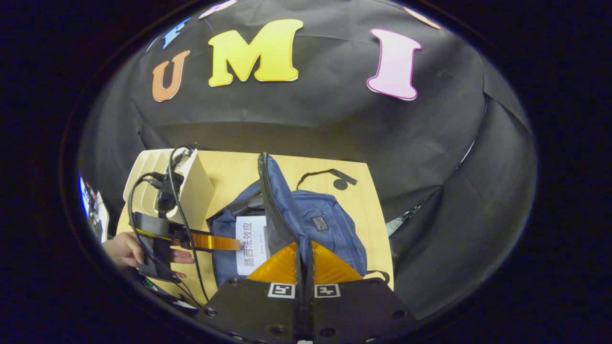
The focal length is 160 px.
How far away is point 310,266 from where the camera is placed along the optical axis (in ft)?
0.32

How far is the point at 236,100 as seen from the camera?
1.511ft

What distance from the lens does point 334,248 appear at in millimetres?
355

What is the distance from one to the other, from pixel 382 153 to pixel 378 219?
0.30 meters

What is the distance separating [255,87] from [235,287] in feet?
1.91

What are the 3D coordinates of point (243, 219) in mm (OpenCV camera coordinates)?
(-162, 100, 403)

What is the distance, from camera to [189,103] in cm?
46.9

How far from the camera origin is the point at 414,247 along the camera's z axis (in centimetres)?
68.3

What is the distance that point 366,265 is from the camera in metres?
0.32

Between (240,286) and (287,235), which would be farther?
(287,235)

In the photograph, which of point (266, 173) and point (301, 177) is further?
point (301, 177)

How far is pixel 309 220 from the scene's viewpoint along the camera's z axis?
41.0 cm

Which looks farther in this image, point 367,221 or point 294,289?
point 367,221

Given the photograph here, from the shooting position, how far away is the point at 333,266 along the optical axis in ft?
0.32

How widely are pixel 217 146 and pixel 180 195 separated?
1.443 feet

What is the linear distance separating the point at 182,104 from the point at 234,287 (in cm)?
82.0

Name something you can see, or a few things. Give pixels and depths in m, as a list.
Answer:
- table [230,166]: 0.613 m
- bookshelf [191,191]: 0.366 m

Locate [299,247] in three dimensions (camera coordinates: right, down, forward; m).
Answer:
(-0.003, 0.059, 0.128)
